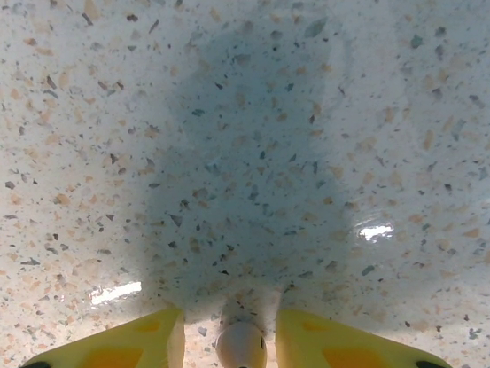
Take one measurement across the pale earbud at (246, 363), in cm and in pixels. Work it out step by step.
True span ~ 1.2 cm
Edges: (221, 363), (266, 363)
Apparent span = 266 - 221 = 45 px
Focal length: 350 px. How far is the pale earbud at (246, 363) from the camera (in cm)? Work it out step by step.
Distance from the camera = focal length * true span / apparent span = 350 * 1.2 / 45 = 9.3 cm
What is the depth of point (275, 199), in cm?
8.4
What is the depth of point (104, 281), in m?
0.096
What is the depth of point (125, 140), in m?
0.083
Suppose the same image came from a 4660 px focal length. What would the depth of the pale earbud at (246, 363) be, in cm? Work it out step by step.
Distance from the camera = focal length * true span / apparent span = 4660 * 1.2 / 45 = 124.3 cm
